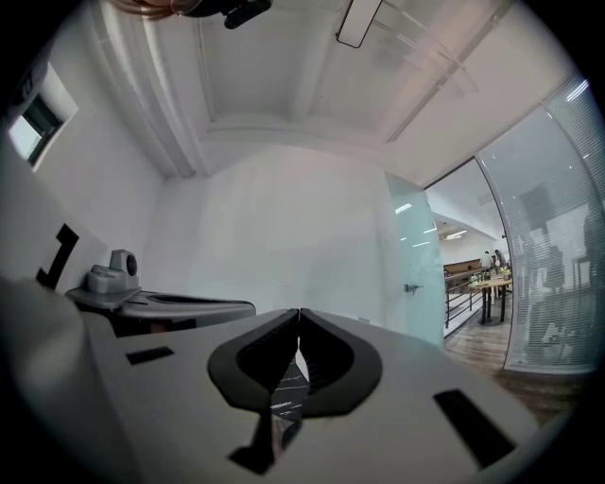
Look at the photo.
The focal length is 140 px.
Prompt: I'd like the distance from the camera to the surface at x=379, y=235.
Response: It's about 137.2 cm away.

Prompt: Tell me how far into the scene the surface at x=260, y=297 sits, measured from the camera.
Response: The surface at x=260, y=297 sits about 100.3 cm away.

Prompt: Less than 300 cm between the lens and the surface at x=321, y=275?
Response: Yes.

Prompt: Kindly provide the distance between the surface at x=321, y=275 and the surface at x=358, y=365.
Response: The distance is about 112.6 cm.

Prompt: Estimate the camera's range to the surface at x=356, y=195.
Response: The surface at x=356, y=195 sits about 144.9 cm away.

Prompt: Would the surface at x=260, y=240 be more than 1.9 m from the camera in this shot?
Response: No.

